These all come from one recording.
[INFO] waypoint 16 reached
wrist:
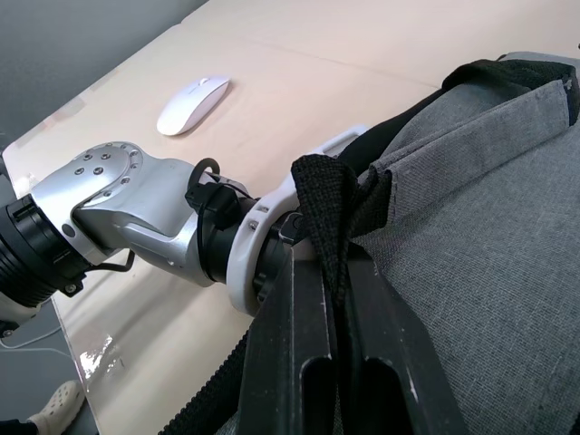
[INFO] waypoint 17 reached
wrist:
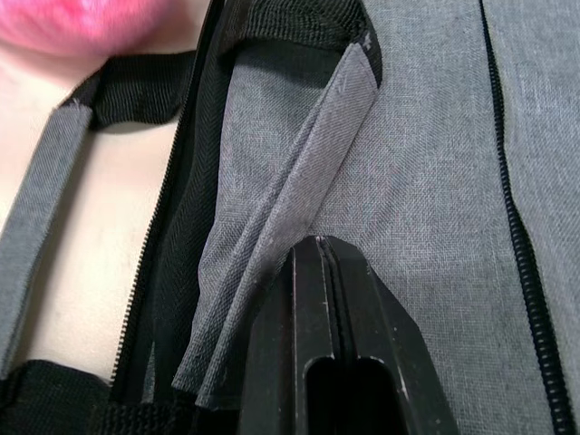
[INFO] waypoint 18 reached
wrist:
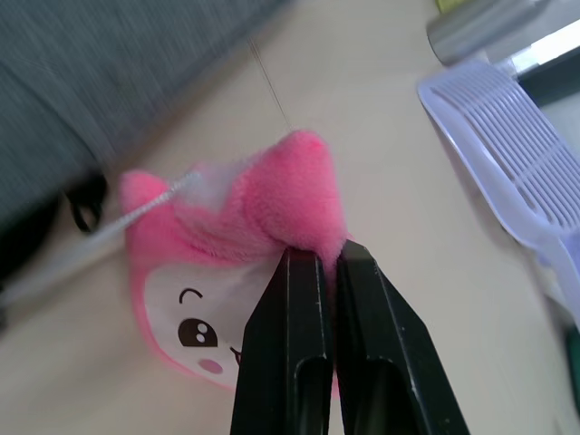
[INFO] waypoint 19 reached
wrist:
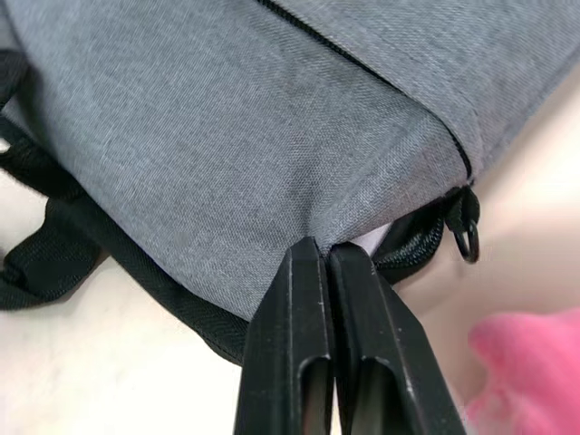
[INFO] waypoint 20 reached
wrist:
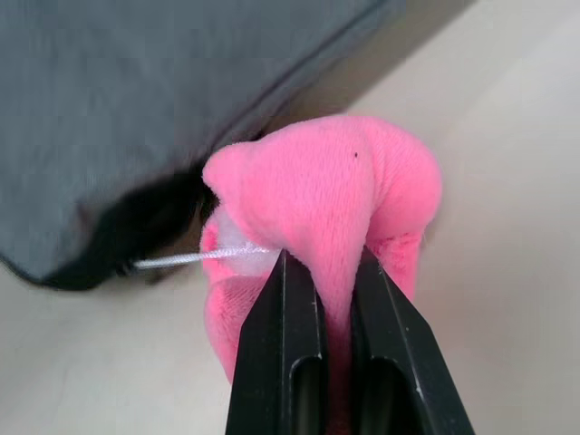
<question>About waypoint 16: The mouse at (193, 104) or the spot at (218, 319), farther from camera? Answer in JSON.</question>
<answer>{"answer": "mouse at (193, 104)"}</answer>
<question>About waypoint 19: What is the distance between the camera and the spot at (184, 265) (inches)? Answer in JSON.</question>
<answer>{"answer_in": 4.4}</answer>
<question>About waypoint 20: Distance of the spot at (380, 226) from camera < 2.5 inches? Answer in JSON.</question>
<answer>{"answer": false}</answer>
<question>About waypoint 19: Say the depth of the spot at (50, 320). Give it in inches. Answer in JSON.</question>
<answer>{"answer_in": 6.1}</answer>
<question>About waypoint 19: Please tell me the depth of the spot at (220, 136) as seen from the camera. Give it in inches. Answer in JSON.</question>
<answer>{"answer_in": 4.0}</answer>
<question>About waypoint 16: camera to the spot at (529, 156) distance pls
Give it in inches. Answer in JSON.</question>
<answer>{"answer_in": 5.2}</answer>
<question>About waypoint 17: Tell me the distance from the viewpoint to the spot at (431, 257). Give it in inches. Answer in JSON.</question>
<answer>{"answer_in": 3.6}</answer>
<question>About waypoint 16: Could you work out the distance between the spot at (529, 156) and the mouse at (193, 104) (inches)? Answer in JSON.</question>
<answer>{"answer_in": 15.5}</answer>
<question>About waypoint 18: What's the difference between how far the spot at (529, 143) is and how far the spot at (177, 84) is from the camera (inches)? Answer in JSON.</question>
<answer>{"answer_in": 8.6}</answer>
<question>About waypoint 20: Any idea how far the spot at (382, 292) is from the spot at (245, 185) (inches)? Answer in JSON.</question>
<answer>{"answer_in": 1.6}</answer>
